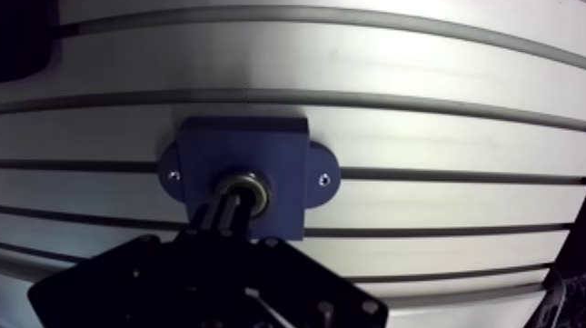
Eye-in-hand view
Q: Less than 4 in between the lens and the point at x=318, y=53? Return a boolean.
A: false
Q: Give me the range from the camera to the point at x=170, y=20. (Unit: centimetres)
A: The point at x=170, y=20 sits about 18.8 cm away.
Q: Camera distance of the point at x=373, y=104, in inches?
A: The point at x=373, y=104 sits about 8.3 in away.
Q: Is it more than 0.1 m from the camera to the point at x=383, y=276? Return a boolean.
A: true
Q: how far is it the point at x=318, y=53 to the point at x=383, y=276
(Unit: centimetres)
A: Close to 19.3 cm.
